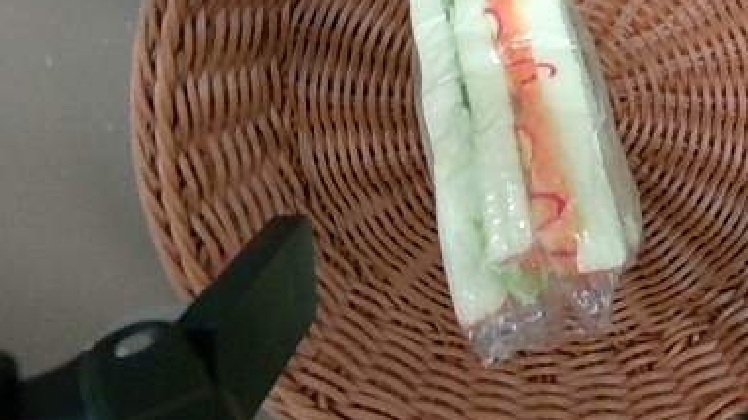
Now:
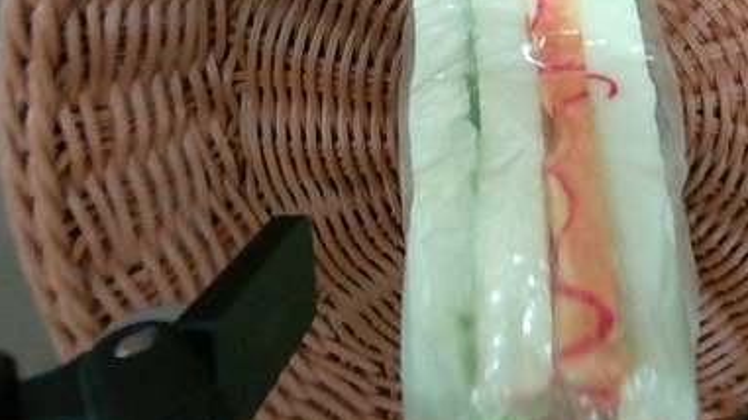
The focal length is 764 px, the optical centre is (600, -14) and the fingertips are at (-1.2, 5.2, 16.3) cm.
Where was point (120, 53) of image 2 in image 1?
[212, 113]
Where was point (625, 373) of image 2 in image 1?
[577, 233]
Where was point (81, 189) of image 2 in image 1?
[199, 213]
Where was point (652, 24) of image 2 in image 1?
[578, 26]
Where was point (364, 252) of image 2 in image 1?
[407, 236]
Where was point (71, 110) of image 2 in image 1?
[185, 157]
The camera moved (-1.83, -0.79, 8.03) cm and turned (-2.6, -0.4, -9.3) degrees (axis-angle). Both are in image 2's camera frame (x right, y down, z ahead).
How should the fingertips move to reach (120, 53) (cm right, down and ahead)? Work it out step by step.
Same point in image 1: (212, 113)
Lens distortion: small
Without the rotation = (212, 113) rotated by (2.6, 0.4, 9.3) degrees = (208, 14)
Shift in x = 208 - 120 = 88 px
Pixels from centre = 208 - 600 = -392 px
Depth = (focal length * move right - pixels from centre * move ahead) / shift = (764 * (-1.83) - (-392) * 8.03) / 88 = (-1398.12 - (-3147.76)) / 88 = 1749.64 / 88 = 19.9 cm
Right of the camera = (x - centre x) * depth / focal length = (120 - 600) * 19.9 / 764 = -12.5 cm
Down from the camera = (y - centre y) * depth / focal length = (53 - (-14)) * 19.9 / 764 = 1.7 cm
From the fingertips = (right, down, depth) - fingertips = (-12.5, 1.7, 19.9) - (-1.2, 5.2, 16.3) = (-11.3, -3.5, 3.6) cm
Between the fingers? no
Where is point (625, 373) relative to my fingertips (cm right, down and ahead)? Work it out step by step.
Same point in image 1: (577, 233)
Lens distortion: small
Without the rotation = (577, 233) rotated by (2.6, 0.4, 9.3) degrees = (546, 189)
Shift in y = 189 - 373 = -184 px
Pixels from centre = 189 - (-14) = 203 px
Depth = (focal length * move down - pixels from centre * move ahead) / shift = (764 * (-0.79) - 203 * 8.03) / (-184) = (-603.56 - 1630.09) / (-184) = -2233.65 / (-184) = 12.1 cm
Right of the camera = (x - centre x) * depth / focal length = (625 - 600) * 12.1 / 764 = 0.4 cm
Down from the camera = (y - centre y) * depth / focal length = (373 - (-14)) * 12.1 / 764 = 6.1 cm
From the fingertips = (right, down, depth) - fingertips = (0.4, 6.1, 12.1) - (-1.2, 5.2, 16.3) = (1.6, 0.9, -4.2) cm
Between the fingers? maybe
